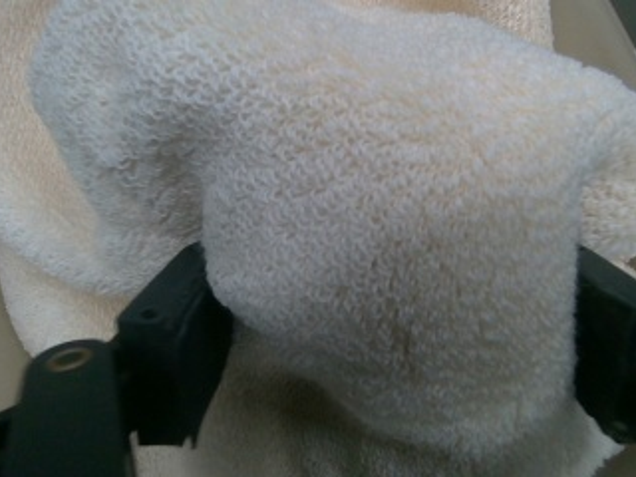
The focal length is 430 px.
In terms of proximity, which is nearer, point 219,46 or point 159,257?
point 219,46

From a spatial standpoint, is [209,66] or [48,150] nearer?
[209,66]

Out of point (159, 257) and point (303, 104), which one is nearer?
point (303, 104)

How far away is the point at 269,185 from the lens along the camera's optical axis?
71 mm

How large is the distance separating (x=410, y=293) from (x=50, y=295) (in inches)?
3.41

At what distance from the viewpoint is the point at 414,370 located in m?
0.073

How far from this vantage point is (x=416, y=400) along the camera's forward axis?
75 millimetres

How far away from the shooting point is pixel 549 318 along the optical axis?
7.0cm

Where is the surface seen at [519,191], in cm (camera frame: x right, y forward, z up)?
(3.1, 6.5, 0.7)

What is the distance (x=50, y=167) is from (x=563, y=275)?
10.9 cm

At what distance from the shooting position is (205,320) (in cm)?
7.7

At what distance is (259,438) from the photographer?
94mm

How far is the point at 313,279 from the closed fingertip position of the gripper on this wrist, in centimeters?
4.7

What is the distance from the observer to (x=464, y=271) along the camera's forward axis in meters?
0.066

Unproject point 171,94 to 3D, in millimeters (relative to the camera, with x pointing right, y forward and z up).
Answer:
(-24, 71, 23)

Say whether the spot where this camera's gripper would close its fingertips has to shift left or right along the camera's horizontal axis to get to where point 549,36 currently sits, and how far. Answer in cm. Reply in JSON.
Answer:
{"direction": "right", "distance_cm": 4.1}

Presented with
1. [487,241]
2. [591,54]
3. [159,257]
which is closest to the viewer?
[487,241]

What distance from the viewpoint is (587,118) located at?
0.070 m

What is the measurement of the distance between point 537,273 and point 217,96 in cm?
5.9

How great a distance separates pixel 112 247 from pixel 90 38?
0.041m

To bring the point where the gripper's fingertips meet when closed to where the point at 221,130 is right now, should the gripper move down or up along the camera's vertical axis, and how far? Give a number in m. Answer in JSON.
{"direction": "up", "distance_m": 0.025}

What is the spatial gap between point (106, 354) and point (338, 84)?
0.054 metres

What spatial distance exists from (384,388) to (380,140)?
0.043m

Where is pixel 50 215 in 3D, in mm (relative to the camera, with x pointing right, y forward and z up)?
(-60, 98, 5)

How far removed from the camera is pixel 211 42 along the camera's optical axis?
0.069 meters

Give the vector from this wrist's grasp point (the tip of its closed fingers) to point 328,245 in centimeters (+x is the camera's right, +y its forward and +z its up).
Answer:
(-1.3, -4.6, 0.6)

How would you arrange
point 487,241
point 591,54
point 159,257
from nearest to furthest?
point 487,241
point 159,257
point 591,54
